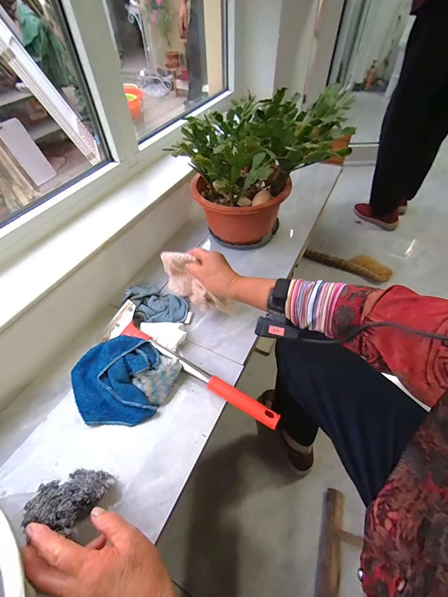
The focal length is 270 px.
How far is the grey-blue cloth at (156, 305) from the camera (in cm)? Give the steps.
Edges: (123, 303), (187, 300)
Actual size ≈ 13.3 cm
Size in pixels = √((187 - 123)² + (303 - 300)²) = 64 px
Distance from the camera = focal length × actual size / size in pixels = 270 × 13.3 / 64 = 56.1 cm
